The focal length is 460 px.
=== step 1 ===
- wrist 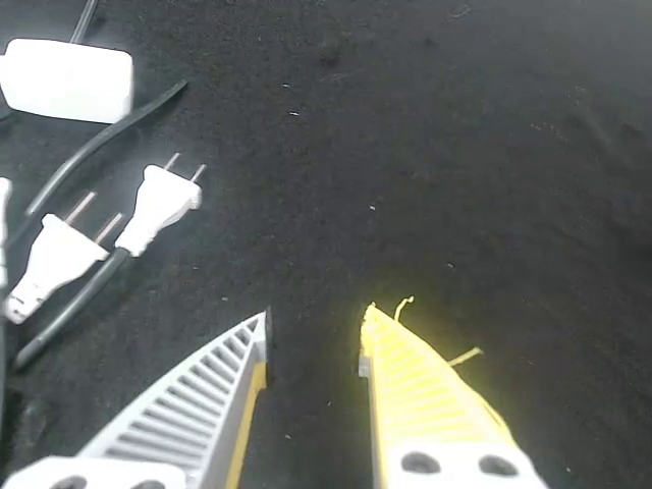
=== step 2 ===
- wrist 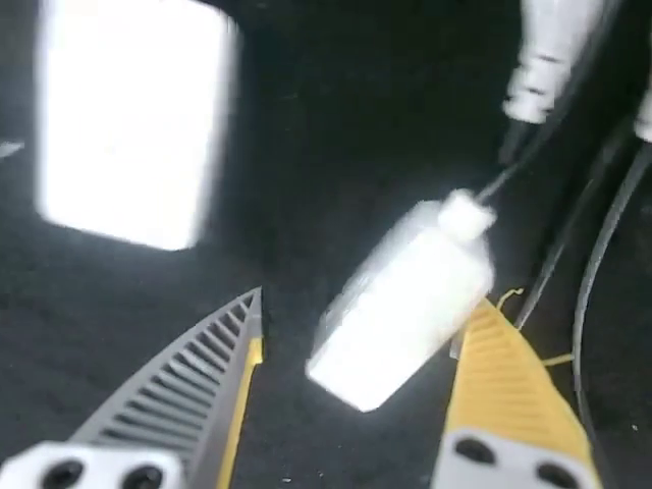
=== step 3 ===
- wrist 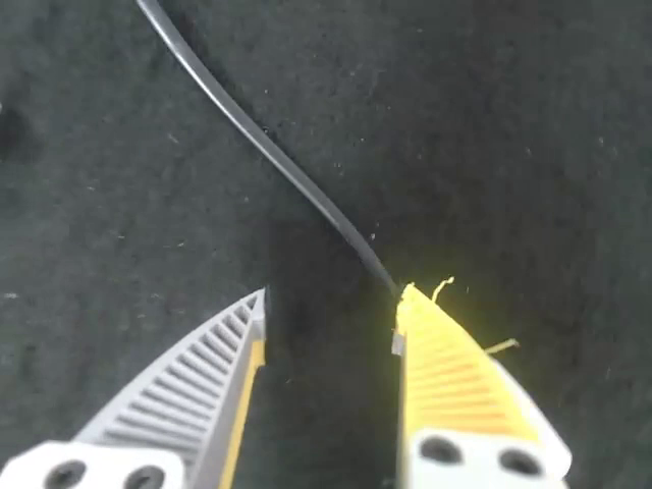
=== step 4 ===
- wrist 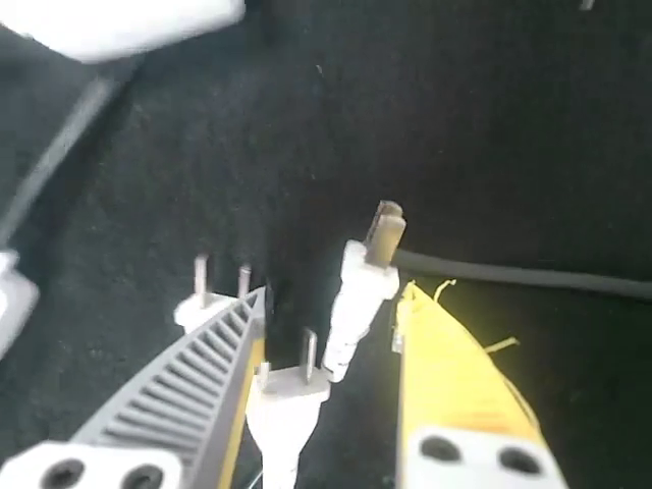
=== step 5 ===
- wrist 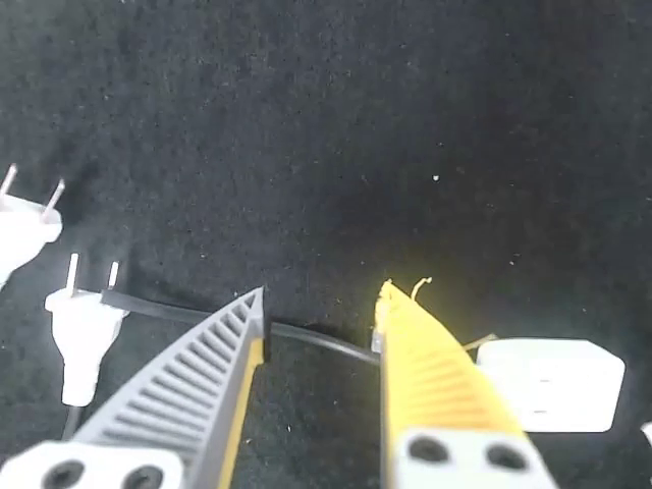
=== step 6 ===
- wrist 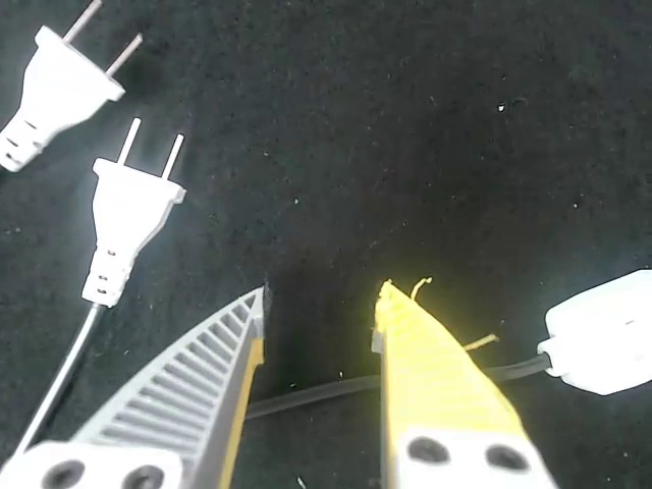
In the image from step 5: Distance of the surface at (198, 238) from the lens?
Approximately 6.3 in.
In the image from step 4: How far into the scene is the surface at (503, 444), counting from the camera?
2.9 in or so.
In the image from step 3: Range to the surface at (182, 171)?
5.4 in or so.
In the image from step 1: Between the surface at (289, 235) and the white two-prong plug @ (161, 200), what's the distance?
They're about 2.2 in apart.
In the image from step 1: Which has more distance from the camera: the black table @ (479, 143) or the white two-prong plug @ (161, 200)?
The black table is farther.
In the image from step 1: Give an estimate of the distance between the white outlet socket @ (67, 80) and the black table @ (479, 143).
About 8.2 in, straight-line.
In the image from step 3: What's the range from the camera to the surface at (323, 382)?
5.9 in from the camera.
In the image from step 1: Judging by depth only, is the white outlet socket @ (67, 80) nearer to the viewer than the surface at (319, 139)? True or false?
True
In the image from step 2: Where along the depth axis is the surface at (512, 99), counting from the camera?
I'd say 4.4 in.
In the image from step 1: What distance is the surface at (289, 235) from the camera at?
I'd estimate 8.2 in.
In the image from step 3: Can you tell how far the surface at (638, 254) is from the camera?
6.6 in.
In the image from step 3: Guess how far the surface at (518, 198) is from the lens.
6.2 in, roughly.
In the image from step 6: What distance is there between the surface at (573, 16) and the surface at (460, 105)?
2.6 in
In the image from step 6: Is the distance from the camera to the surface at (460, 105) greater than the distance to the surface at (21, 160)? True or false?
True
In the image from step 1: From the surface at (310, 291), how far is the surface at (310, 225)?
Close to 1.3 in.
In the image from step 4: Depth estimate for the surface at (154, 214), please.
It's 5.4 in away.
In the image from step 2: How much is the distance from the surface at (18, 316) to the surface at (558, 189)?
About 6.2 in, straight-line.
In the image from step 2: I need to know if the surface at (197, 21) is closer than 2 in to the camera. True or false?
False
